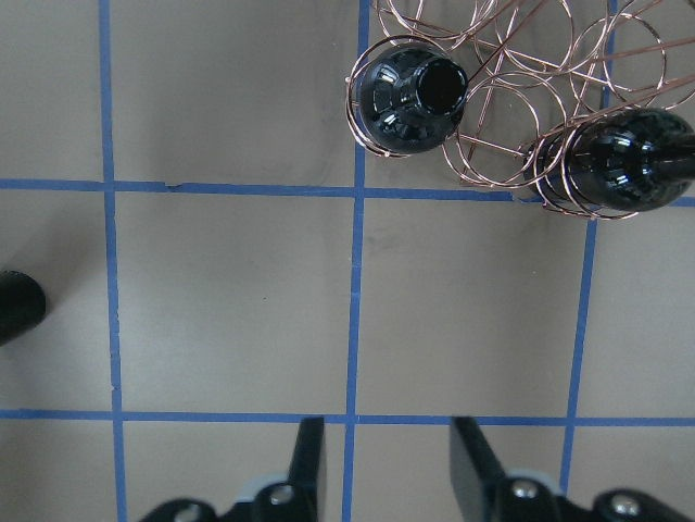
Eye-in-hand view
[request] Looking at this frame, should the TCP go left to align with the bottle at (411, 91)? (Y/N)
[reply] N
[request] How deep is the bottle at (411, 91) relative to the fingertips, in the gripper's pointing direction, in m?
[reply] 0.105
